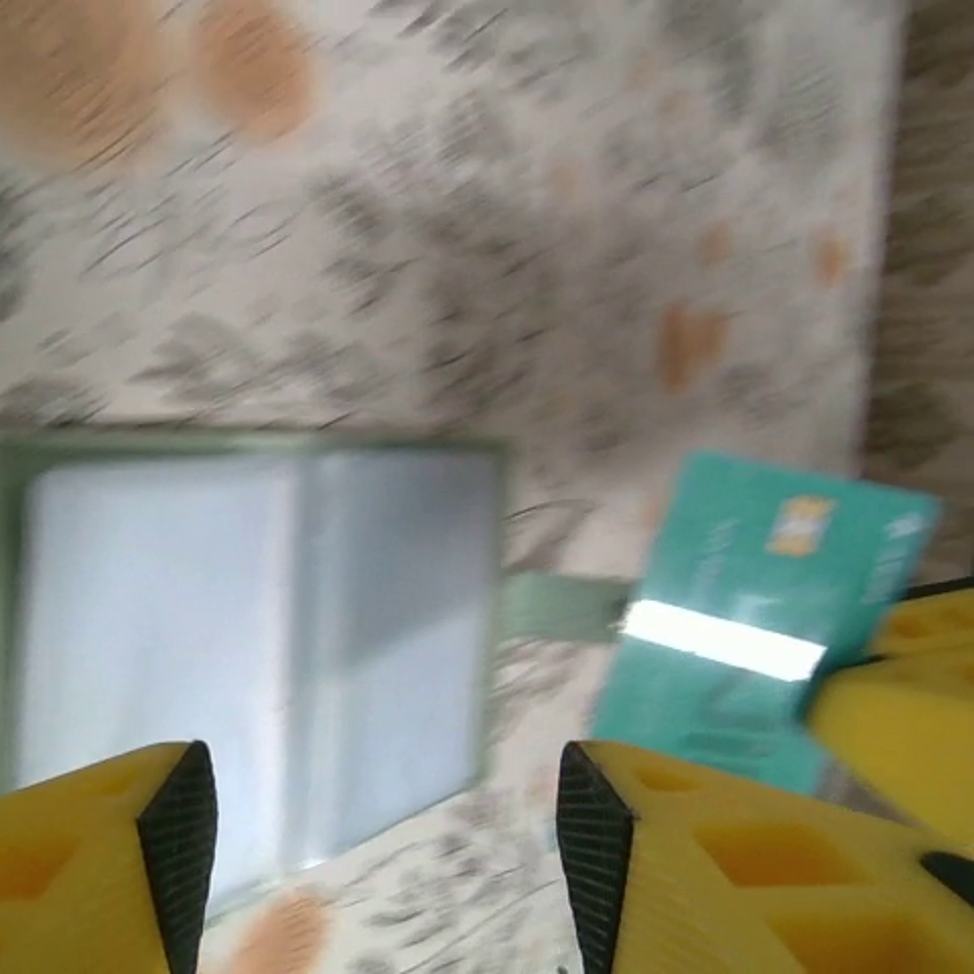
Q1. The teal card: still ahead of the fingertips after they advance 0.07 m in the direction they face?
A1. nope

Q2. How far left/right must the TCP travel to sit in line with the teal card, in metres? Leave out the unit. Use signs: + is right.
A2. +0.074

